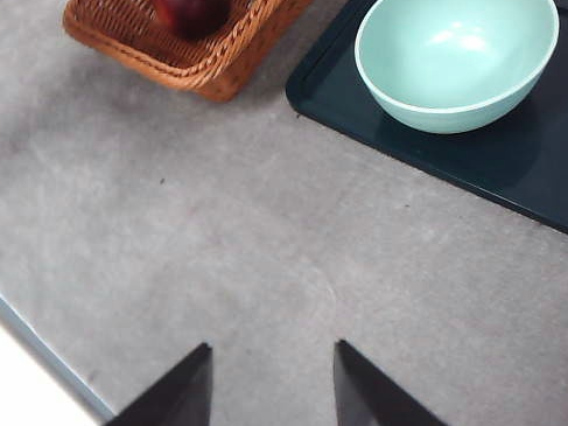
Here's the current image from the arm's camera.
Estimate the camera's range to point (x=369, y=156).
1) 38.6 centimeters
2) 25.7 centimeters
1)

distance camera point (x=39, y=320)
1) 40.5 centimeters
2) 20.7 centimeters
1)

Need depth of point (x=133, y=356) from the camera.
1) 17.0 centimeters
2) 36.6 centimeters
2)

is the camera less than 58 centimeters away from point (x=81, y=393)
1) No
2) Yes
2)

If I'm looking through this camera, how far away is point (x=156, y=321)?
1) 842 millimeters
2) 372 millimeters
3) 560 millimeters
2)

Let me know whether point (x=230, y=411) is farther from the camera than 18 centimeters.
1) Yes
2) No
1)

